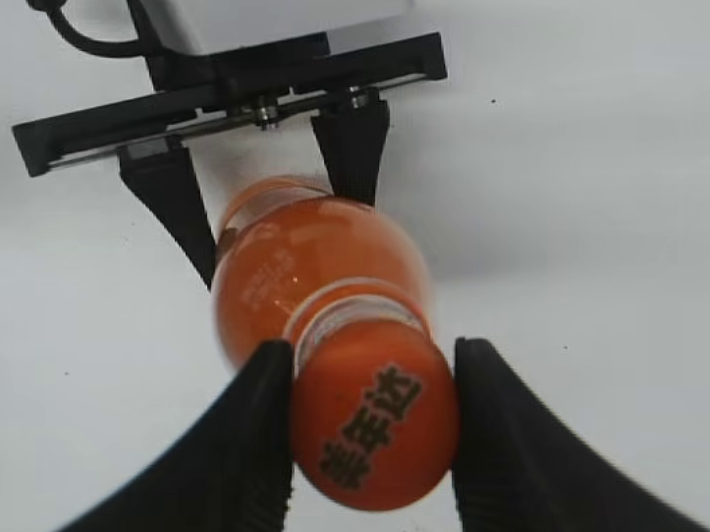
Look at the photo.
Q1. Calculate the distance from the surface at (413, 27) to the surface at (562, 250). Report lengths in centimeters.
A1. about 15.1 centimeters

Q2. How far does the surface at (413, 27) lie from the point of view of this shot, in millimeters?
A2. about 348 millimeters

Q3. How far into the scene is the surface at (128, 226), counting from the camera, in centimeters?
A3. about 33.9 centimeters

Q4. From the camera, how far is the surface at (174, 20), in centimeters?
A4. about 15.9 centimeters

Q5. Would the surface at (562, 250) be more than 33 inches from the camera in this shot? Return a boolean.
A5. false

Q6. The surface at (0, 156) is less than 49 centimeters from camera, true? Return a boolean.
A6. true

